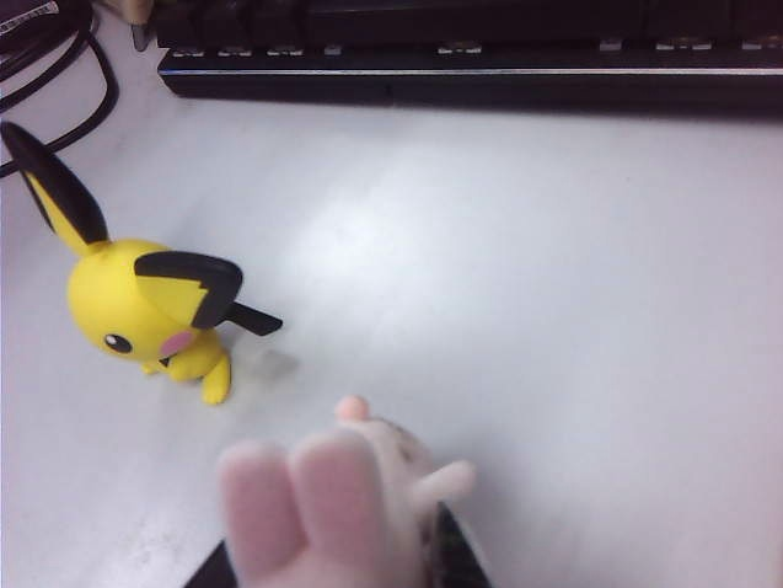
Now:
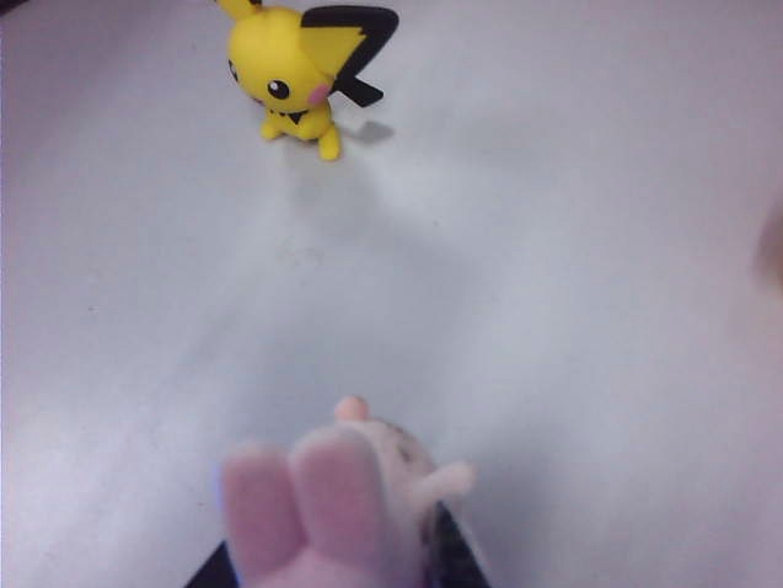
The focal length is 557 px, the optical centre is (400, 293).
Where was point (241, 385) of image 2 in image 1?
out of view
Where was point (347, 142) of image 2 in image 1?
[241, 375]
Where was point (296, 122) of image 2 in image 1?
[166, 366]
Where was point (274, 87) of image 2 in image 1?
[112, 342]
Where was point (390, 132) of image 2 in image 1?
[294, 362]
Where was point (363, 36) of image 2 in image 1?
[204, 290]
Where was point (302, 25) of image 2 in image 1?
[136, 273]
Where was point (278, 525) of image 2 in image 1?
moved
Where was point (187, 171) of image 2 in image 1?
[48, 417]
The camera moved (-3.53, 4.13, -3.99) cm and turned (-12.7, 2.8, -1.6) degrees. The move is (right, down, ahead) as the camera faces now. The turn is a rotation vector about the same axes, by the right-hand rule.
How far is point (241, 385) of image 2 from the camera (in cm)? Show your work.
In image 1: out of view, so can't triangulate
Estimated depth ≈ 17.1 cm
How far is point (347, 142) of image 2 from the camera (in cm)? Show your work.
In image 1: (241, 375)
Lens distortion: small
With the camera's turn undone = (241, 375) rotated by (12.7, -2.8, 1.6) degrees = (212, 246)
Parallax in x = 212 - 347 = -135 px
Pixels from centre = 212 - 400 = -188 px
Depth = (focal length * move right - pixels from centre * move ahead) / parallax = (557 * (-3.53) - (-188) * (-3.99)) / (-135) = (-1966.21 - 750.12) / (-135) = -2716.33 / (-135) = 20.1 cm
